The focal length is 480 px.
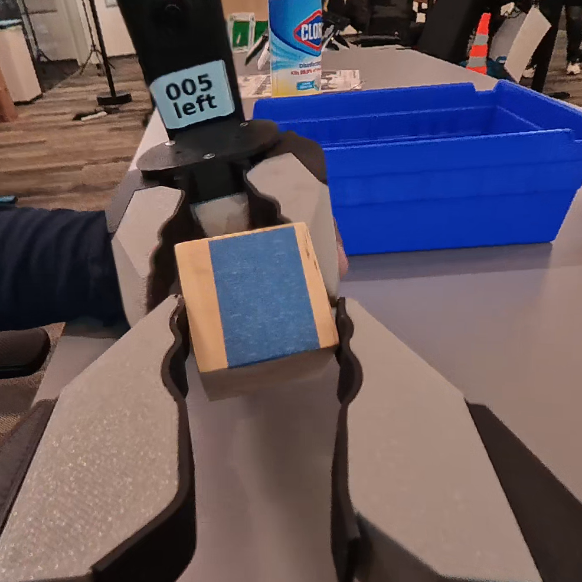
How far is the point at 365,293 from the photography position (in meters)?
0.40

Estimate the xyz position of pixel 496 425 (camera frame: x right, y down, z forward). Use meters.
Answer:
(0.038, 0.025, 0.088)

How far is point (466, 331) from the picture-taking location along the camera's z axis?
1.149ft

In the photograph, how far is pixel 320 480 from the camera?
24.1 centimetres

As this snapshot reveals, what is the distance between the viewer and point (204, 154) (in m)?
0.24

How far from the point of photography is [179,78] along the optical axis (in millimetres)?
248

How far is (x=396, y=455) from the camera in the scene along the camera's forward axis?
7.9 centimetres

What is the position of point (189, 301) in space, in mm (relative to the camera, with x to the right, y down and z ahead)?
(-27, 4, 127)

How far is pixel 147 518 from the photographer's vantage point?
65mm

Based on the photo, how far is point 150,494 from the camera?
69mm

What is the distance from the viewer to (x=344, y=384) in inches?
4.20

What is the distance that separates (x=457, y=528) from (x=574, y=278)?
40.0 centimetres

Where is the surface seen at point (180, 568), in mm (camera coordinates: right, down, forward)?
(-18, 45, 72)

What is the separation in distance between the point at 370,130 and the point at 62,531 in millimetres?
582
